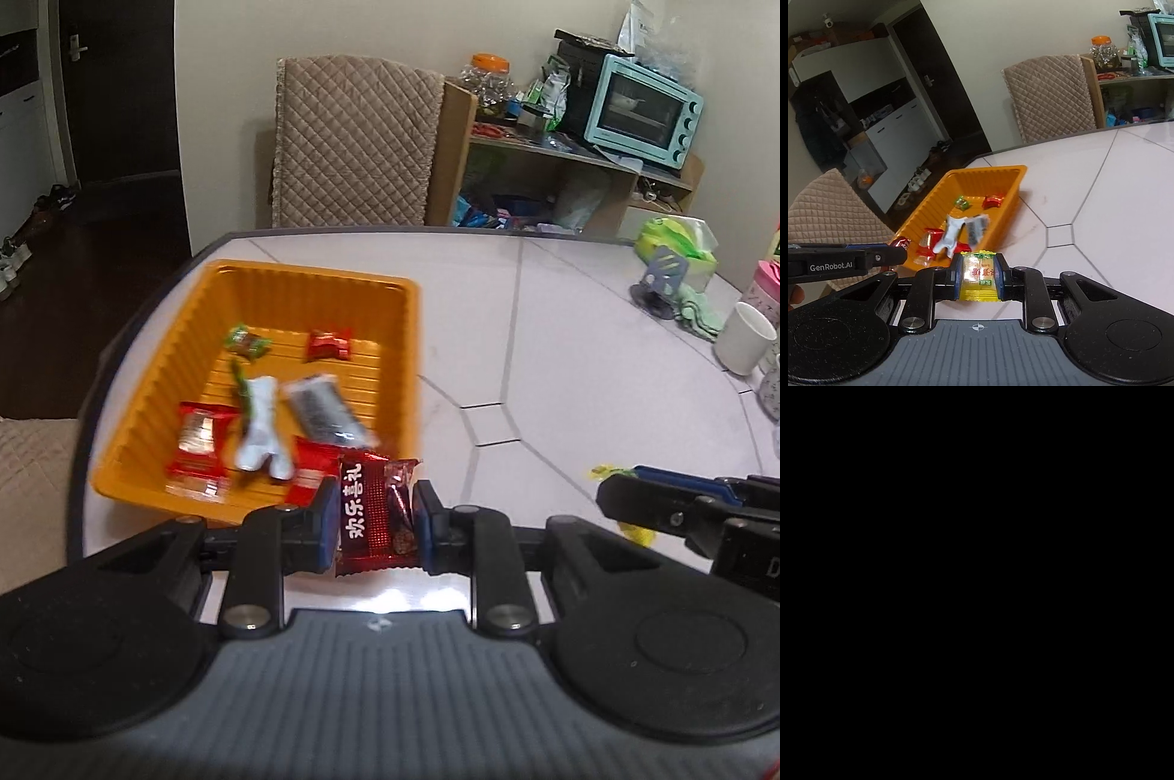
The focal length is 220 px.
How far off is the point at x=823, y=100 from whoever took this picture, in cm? 173.7 centimeters.
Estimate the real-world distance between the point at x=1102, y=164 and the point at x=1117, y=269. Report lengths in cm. 27.6 centimeters.
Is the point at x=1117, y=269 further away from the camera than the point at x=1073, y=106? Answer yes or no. No.
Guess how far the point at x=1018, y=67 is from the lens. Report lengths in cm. 102.6 centimeters.
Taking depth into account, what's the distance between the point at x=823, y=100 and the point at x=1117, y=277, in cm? 259.3 centimeters.
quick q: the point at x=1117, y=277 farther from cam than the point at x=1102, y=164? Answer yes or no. No.
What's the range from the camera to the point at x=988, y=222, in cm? 43.2 centimeters.
